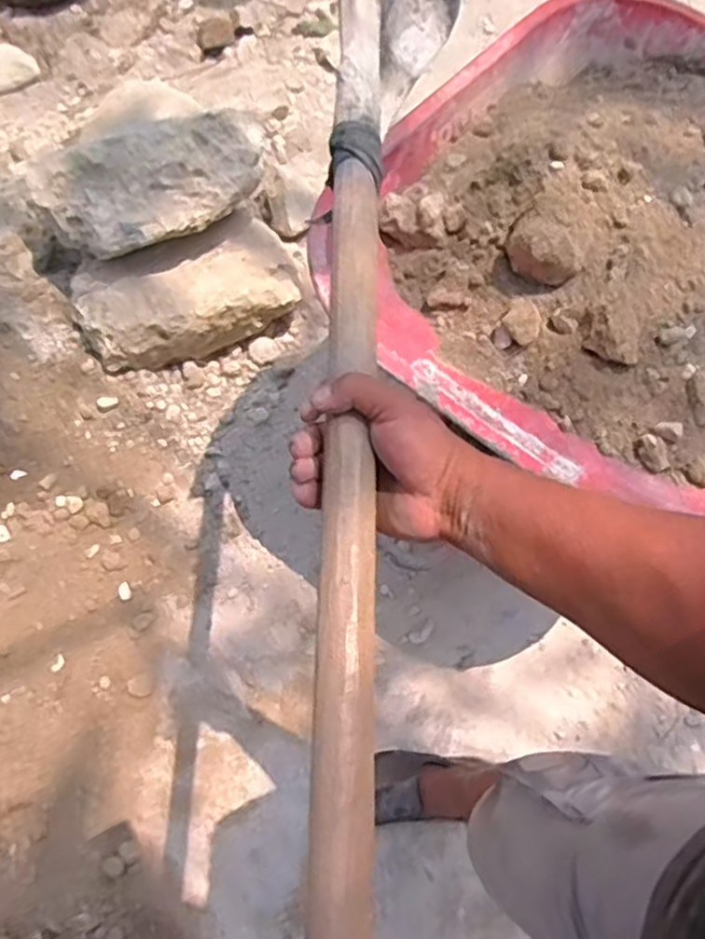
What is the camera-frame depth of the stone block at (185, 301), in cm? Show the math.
Edge pixels: (80, 330), (291, 259)
True span across the view: about 41.2 cm
Span in pixels = sqrt((291 - 80)^2 + (330 - 259)^2) = 223 px
Focal length: about 710 px
Depth = focal length * true span / span in pixels = 710 * 41.2 / 223 = 131.2 cm
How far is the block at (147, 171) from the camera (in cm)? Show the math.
Edge pixels: (28, 174), (264, 172)
True span across the view: about 39.2 cm
Span in pixels = sqrt((264 - 28)^2 + (174 - 172)^2) = 236 px
Depth = focal length * true span / span in pixels = 710 * 39.2 / 236 = 117.9 cm
